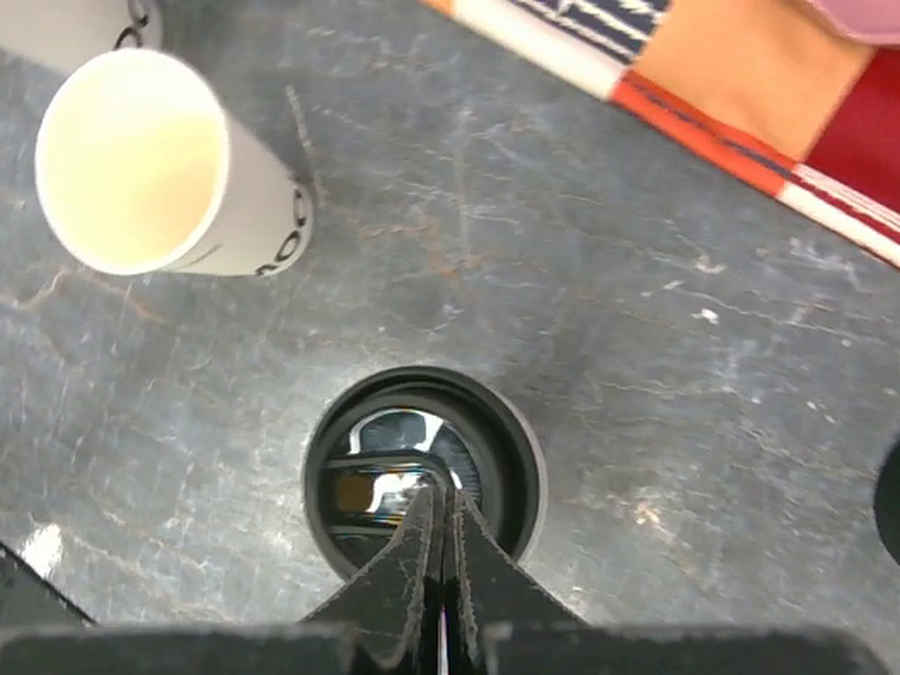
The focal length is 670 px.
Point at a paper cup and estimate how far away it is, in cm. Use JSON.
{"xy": [152, 179], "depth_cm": 33.0}
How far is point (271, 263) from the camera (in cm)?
34.5
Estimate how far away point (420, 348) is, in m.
0.358
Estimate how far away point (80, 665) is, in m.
0.033
